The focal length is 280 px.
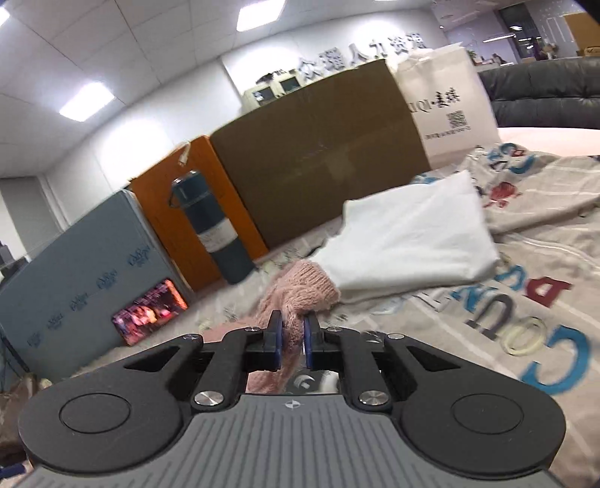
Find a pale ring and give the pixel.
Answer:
[525,334]

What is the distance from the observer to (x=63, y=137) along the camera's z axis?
267.1 centimetres

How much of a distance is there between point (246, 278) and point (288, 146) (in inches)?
10.64

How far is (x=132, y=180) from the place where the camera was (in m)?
0.485

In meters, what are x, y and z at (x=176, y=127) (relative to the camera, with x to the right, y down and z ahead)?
(-1.639, -1.783, 3.528)

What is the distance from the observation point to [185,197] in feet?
1.500

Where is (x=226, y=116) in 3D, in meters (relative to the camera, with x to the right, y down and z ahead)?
(-0.926, -1.933, 3.655)

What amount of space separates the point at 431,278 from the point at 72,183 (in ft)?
15.338

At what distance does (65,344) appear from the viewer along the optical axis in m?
0.438

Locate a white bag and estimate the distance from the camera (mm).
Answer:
(446,108), 535 mm

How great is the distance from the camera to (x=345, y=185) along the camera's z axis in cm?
56.6

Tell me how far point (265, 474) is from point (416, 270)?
0.257m

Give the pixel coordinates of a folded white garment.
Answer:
(408, 243)

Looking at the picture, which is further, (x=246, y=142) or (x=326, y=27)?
(x=326, y=27)

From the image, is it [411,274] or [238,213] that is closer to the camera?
[411,274]

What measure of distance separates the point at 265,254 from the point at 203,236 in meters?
0.145

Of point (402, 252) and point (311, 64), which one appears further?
point (311, 64)

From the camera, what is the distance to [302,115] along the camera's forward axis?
0.513 metres

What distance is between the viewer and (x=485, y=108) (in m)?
0.484

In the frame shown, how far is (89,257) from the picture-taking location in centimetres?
45.2
